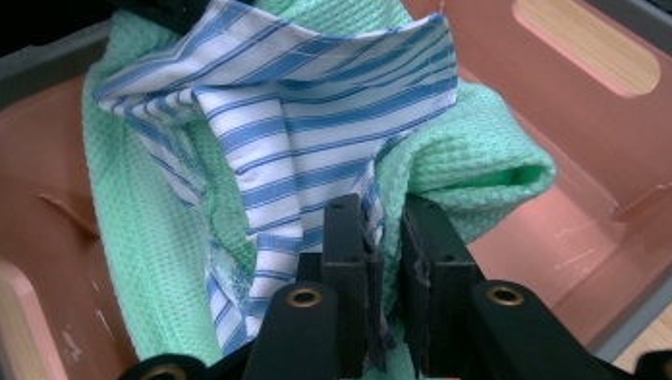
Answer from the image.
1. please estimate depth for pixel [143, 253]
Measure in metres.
Close to 0.117 m.
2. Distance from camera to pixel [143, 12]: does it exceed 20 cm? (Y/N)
N
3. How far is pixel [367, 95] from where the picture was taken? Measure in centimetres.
9.9 cm or so.
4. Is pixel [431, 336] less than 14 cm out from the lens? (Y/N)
Y
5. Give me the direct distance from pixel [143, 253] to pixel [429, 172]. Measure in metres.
Straight line: 0.081 m.
